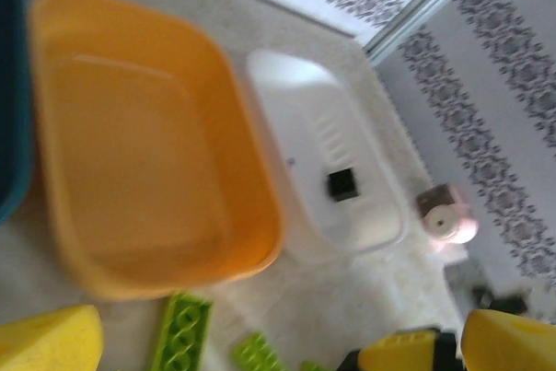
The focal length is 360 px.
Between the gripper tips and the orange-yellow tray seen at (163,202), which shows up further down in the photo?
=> the gripper tips
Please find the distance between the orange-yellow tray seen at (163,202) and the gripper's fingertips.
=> approx. 23.7 centimetres
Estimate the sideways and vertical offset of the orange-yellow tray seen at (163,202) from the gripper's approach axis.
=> 10.1 centimetres left; 6.9 centimetres down
